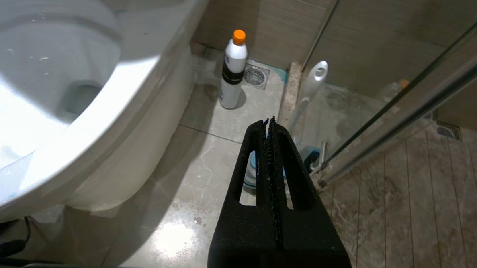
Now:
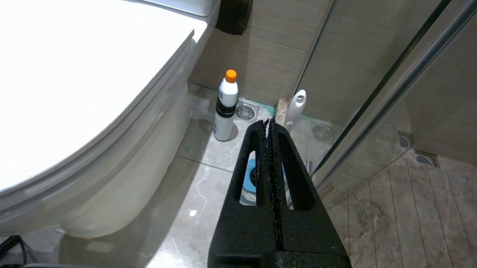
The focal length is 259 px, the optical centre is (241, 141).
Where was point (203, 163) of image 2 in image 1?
[208, 132]
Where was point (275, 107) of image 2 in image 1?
[287, 71]
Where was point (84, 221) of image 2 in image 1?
[83, 198]
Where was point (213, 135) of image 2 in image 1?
[219, 102]
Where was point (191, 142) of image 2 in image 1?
[195, 110]
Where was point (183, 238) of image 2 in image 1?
[188, 211]
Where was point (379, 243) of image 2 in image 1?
[389, 220]
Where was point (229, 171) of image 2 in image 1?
[236, 143]
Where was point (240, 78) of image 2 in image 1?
[249, 38]
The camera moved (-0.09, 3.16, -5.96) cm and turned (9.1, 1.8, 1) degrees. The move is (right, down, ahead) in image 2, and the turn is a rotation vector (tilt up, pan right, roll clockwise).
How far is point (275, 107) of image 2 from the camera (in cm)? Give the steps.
In image 1: (287, 71)
Lens distortion: small
With the camera's turn undone = (287, 71) rotated by (-9.1, -1.8, -1) degrees = (277, 113)
Parallax in y = 113 − 107 = 6 px, too small to triangulate
Depth ≈ 107.5 cm
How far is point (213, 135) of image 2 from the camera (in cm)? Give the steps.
In image 1: (219, 102)
Lens distortion: small
With the camera's turn undone = (219, 102) rotated by (-9.1, -1.8, -1) degrees = (211, 144)
Parallax in y = 144 − 135 = 9 px, too small to triangulate
Depth ≈ 95.2 cm
